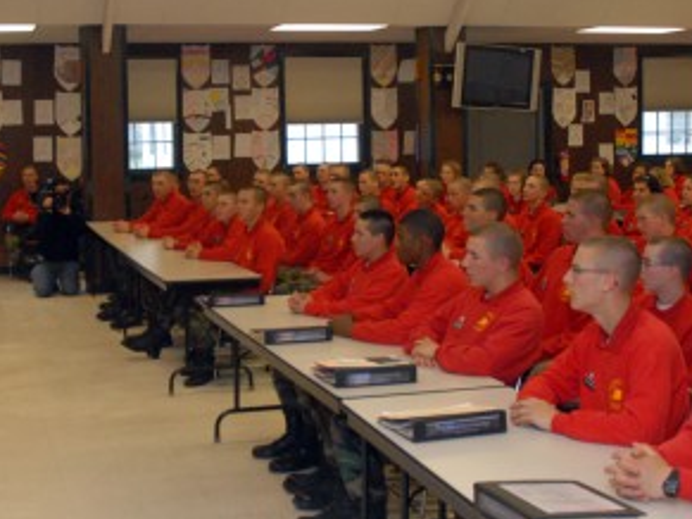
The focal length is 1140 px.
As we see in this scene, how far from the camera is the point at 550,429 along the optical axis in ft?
10.9

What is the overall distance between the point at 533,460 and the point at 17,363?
5560 mm

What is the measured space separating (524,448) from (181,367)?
4.39 m

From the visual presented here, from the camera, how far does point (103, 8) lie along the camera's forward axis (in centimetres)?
1043

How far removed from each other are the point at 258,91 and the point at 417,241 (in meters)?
8.95

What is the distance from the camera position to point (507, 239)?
4318 millimetres

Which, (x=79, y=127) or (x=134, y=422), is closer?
(x=134, y=422)

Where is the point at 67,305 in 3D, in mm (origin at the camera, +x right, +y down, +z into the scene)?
(-2610, 435, 10507)

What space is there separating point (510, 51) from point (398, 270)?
6790mm

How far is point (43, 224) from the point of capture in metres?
11.2

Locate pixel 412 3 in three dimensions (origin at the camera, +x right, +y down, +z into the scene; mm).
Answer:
(649, -2516, 11193)

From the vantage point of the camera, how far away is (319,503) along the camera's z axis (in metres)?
4.86

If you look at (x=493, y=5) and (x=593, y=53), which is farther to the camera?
(x=593, y=53)

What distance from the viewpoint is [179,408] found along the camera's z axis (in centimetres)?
657

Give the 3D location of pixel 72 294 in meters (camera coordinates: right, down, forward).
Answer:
(-2.73, 0.35, 11.20)

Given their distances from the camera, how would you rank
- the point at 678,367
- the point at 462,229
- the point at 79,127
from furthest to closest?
the point at 79,127 → the point at 462,229 → the point at 678,367

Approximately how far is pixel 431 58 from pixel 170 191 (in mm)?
3129

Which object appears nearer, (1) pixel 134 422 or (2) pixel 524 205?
(1) pixel 134 422

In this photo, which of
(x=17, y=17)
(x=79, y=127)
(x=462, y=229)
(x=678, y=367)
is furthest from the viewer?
(x=79, y=127)

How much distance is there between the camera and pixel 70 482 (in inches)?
204

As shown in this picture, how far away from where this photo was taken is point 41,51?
13.1m

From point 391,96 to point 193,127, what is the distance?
2.61 m

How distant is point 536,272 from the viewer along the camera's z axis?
318 inches
